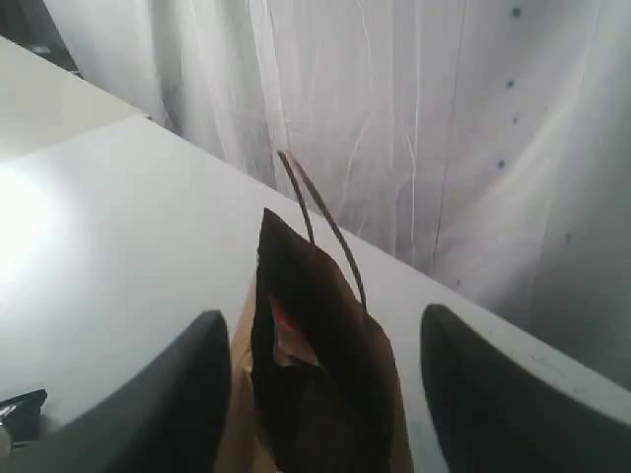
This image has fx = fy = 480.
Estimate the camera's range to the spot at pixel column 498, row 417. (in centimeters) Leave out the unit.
7.7

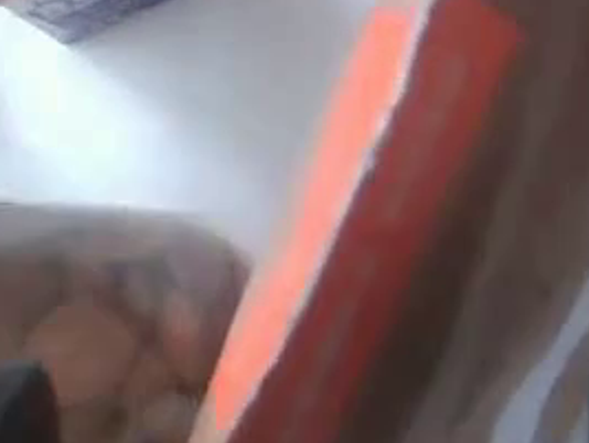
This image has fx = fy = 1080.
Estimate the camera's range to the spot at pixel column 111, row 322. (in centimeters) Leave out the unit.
20.5

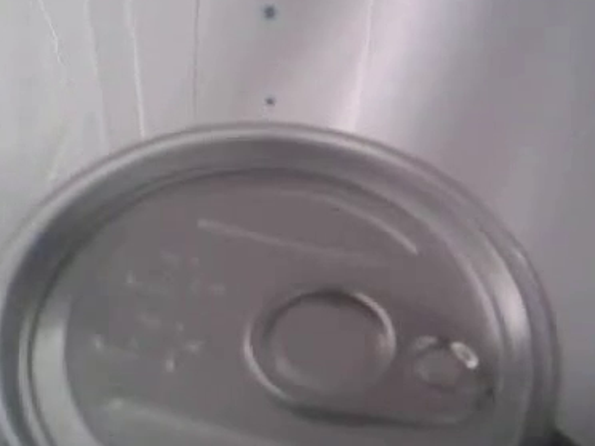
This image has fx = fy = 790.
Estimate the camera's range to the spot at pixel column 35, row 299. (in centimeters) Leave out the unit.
9.6

